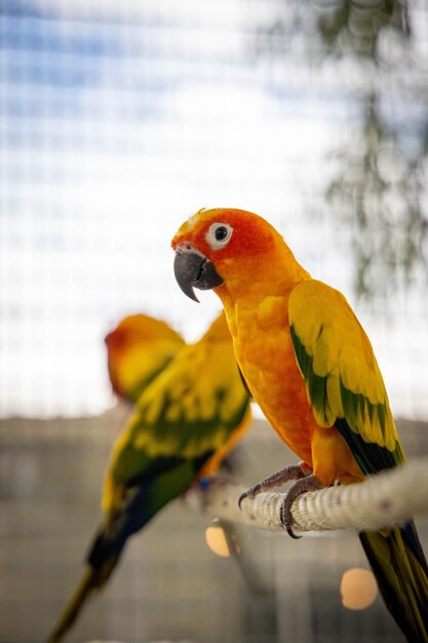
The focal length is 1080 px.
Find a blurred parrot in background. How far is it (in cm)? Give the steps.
Position in the image: (164, 448)
Edge pixels: (50, 642), (229, 334)
Size in pixels = sqrt((229 - 50)^2 + (642 - 334)^2) = 356 px
Actual size ≈ 22.0 cm
Distance = focal length * actual size / size in pixels = 1080 * 22.0 / 356 = 66.7 cm
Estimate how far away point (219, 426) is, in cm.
66.8
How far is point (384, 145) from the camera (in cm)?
74.2
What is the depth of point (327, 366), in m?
0.407
